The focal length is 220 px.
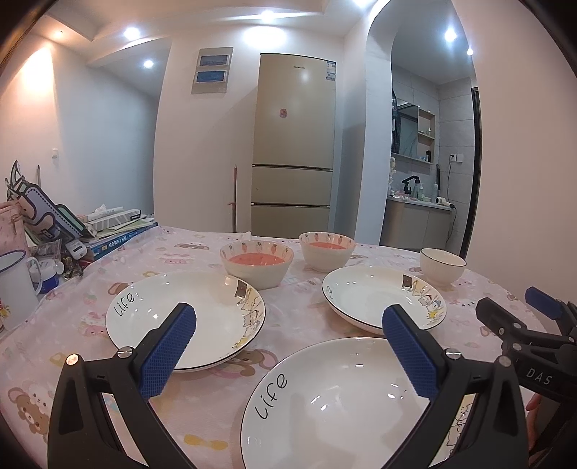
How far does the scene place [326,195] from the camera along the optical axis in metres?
1.437

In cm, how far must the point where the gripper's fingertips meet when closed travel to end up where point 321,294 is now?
22.8

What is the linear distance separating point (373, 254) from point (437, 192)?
208.2 centimetres

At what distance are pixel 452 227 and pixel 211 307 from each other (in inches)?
93.15

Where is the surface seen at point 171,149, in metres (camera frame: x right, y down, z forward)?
(-1.013, -0.795, 1.626)

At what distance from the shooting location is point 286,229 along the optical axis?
1.466m

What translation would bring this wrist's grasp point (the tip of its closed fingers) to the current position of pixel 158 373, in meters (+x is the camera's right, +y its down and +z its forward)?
(-0.050, 0.016, -0.067)

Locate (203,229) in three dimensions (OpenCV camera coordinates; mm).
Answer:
(-732, -94, 1852)

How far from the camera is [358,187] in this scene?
1558 millimetres

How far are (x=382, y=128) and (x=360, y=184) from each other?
478 mm

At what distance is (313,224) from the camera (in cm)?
147.6

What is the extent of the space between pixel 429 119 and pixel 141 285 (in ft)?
8.991

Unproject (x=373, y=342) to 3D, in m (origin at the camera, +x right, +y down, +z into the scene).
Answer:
(0.090, 0.107, 0.204)

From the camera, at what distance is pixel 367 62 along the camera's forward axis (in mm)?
1219

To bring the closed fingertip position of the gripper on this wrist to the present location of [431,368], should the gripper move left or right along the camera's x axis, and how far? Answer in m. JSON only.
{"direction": "right", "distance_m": 0.051}

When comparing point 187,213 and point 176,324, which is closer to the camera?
point 176,324

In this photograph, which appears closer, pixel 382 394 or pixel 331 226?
pixel 382 394

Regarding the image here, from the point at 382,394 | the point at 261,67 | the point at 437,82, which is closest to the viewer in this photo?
the point at 382,394

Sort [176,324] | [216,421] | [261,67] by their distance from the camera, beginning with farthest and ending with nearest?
[261,67] → [216,421] → [176,324]

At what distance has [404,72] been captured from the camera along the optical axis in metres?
1.637

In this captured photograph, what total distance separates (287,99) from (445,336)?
56.99 inches

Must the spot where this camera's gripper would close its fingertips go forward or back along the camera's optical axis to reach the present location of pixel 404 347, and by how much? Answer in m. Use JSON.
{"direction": "back", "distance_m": 0.053}

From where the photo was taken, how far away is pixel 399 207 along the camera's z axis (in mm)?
1598

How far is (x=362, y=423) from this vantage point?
13.2cm

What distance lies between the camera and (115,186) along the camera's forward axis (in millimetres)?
2300

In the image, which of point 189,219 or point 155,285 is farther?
point 189,219

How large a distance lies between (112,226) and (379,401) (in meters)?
0.680
